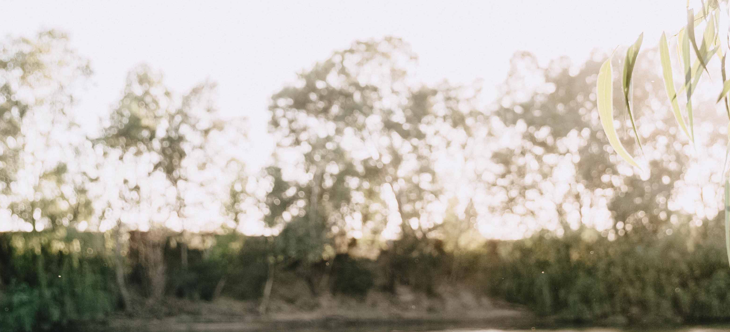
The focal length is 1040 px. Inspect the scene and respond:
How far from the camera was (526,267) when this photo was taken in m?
39.5

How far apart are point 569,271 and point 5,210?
65.3 ft

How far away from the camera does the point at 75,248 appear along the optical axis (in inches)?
1406

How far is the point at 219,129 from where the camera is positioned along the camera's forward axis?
125ft

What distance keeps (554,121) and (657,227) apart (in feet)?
18.9

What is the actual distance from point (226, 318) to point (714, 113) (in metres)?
18.3

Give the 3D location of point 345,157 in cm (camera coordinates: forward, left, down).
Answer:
(3813, 70, -29)

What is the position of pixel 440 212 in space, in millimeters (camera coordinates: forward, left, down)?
(40606, -2952, 1830)

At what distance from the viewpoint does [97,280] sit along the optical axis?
35788 mm

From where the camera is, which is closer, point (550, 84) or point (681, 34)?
point (681, 34)

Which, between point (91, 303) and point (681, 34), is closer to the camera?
point (681, 34)

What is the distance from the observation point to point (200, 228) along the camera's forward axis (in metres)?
39.0

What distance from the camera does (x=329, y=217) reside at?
38.1m

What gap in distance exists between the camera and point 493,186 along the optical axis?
41.3 metres

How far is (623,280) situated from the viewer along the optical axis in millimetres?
37356

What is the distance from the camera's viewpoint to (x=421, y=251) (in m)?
40.3

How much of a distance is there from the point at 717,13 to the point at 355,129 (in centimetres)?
3657

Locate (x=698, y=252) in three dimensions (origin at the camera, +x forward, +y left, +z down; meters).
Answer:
(36.88, -12.09, 3.14)

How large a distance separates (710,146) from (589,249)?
5.93 m

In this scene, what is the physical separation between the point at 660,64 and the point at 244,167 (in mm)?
36144

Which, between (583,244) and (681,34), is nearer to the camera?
(681,34)
